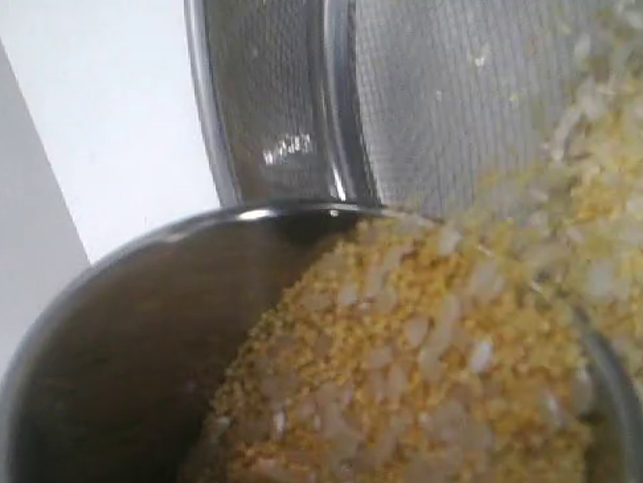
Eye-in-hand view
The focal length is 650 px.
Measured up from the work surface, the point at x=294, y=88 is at 0.02 m.
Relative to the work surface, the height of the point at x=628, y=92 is 0.00 m.
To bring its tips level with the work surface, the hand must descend 0.08 m.
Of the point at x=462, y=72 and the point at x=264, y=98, the point at x=264, y=98 is higher.
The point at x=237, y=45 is 0.04 m above the work surface.
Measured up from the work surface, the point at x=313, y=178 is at 0.02 m.
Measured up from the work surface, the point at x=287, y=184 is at 0.03 m.
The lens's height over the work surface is 0.14 m.
